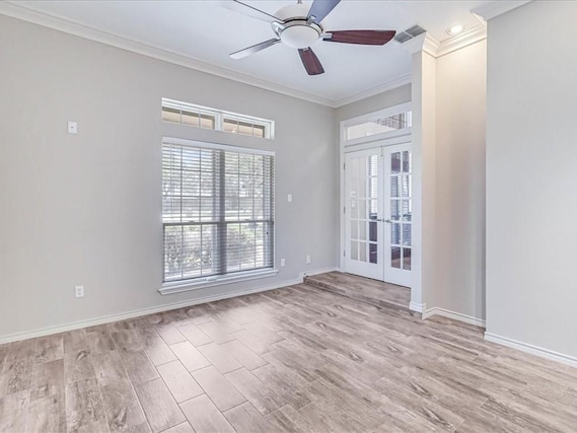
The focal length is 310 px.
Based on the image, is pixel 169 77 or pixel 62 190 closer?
pixel 62 190

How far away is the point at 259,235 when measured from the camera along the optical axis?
463 centimetres

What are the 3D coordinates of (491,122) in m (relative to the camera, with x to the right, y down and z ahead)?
(1.89, -0.88, 2.85)

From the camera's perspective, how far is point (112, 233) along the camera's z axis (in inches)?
134

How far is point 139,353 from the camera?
271cm

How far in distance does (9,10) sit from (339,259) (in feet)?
16.5

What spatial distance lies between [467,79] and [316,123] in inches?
95.3

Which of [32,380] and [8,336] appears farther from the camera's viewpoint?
[8,336]

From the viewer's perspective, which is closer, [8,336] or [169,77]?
[8,336]

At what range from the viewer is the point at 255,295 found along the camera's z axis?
4424 millimetres

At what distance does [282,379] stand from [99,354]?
63.8 inches

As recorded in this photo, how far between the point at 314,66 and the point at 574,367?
10.7 feet

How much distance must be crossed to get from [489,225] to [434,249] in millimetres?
776

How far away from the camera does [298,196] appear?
16.4ft

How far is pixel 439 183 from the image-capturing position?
3.56 meters

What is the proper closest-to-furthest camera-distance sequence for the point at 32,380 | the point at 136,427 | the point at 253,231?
1. the point at 136,427
2. the point at 32,380
3. the point at 253,231

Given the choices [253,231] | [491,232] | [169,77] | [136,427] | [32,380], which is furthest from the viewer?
[253,231]

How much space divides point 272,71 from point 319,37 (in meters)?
2.00

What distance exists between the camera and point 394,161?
4.57 metres

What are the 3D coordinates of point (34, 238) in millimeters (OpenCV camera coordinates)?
(-2418, 212, 3016)

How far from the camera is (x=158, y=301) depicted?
12.3ft

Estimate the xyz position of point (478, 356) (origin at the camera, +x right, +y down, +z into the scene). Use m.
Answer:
(1.60, 1.18, 2.59)

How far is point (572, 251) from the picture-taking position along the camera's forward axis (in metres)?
2.41
